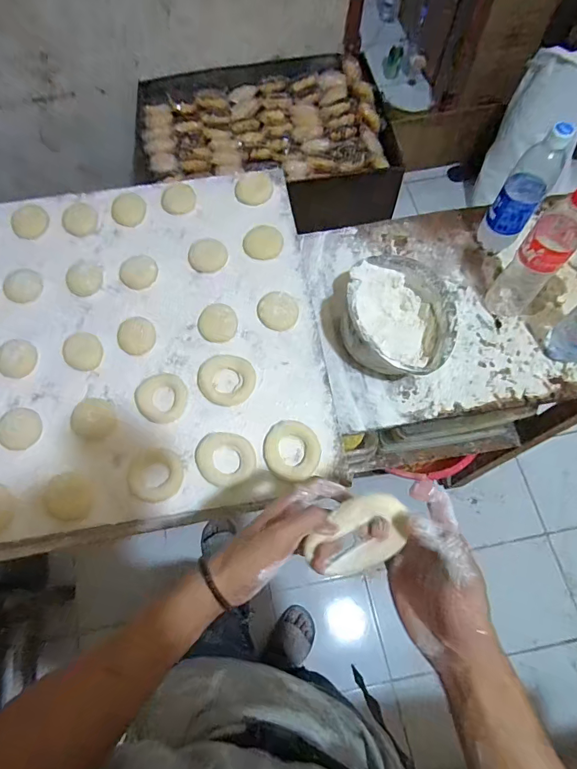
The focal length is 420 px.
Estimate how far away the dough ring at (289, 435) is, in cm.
57.7
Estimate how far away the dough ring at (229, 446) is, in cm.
57.6
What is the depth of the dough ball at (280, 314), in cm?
64.5
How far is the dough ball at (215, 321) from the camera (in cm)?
63.5
